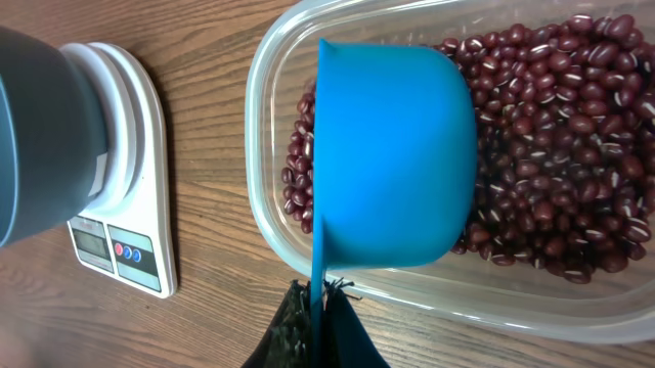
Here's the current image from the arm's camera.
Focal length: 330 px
(1) Find the depth of the surface at <254, 273>. (Unit: cm)
Solution: 25.8 cm
(2) Tell me the distance from the viewpoint to the surface at <372, 328>. (Unit: cm)
Solution: 21.4 cm
(3) Where along the depth axis is the surface at <522, 94>, counting from the camera in cm?
Solution: 12.8 cm
(4) Estimate depth: the surface at <523, 201>. (Unit: cm)
Solution: 12.7 cm
